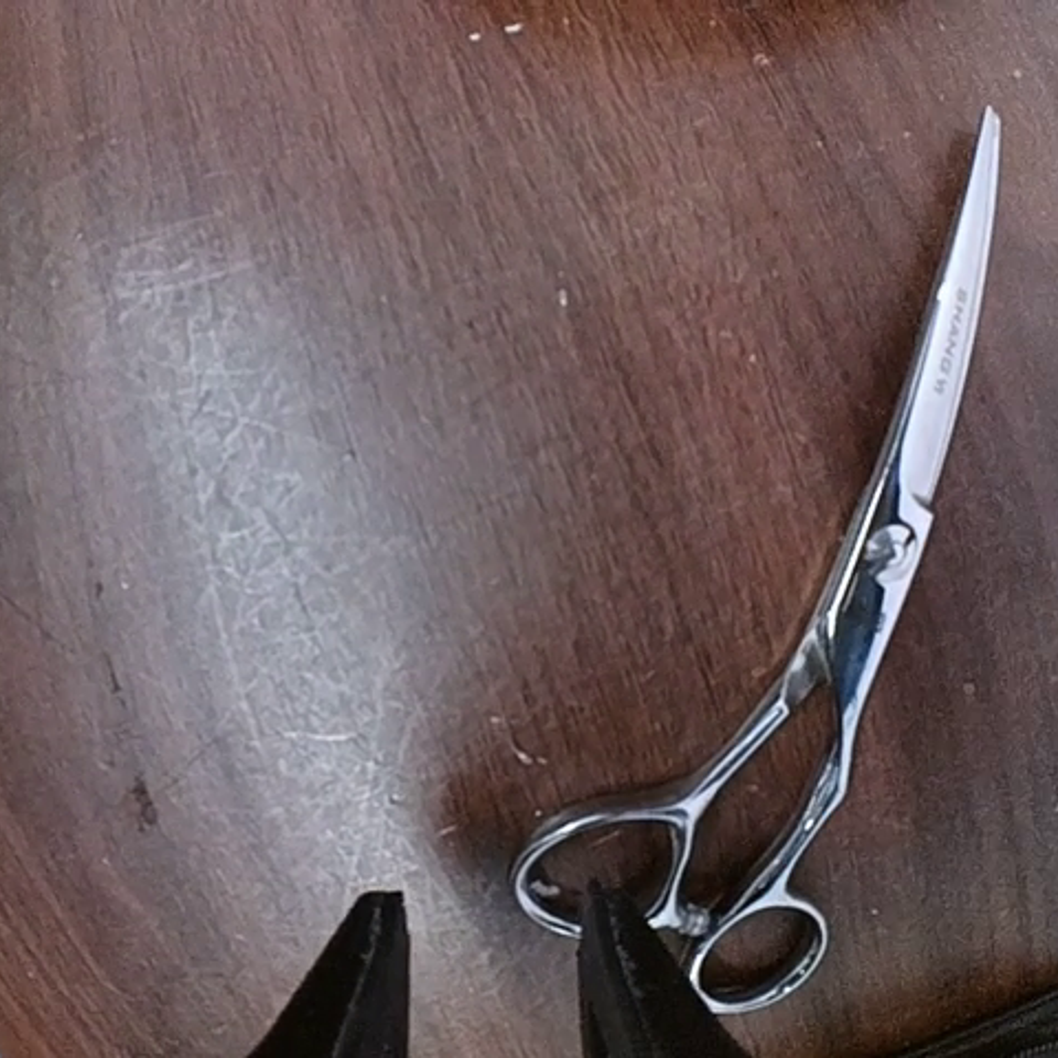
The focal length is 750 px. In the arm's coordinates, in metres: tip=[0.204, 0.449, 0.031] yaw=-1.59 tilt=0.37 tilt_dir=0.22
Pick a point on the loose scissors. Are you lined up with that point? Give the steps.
Loose scissors: at (845, 638)
Spot straight below the gripper: (501, 868)
Offset right in the picture ≈ 0.051 m
Offset up in the picture ≈ 0.037 m
Picture right, in the arm's axes = (cos(yaw), sin(yaw)) = (cos(-1.59), sin(-1.59)) = (-0.019, -1.000)
Picture up, in the arm's axes = (-sin(yaw), cos(yaw)) = (1.000, -0.019)
Move = offset right × picture right + offset up × picture up = 0.051 × (-0.019, -1.000) + 0.037 × (1.000, -0.019) = (0.036, -0.052) m
New position = tip + move = (0.204, 0.449) + (0.036, -0.052) = (0.240, 0.397) m
Length of the move = √(0.036² + (-0.052)²) = 0.063 m
Lined up (within 0.02 m)? 0.063 ≥ 0.02, so no
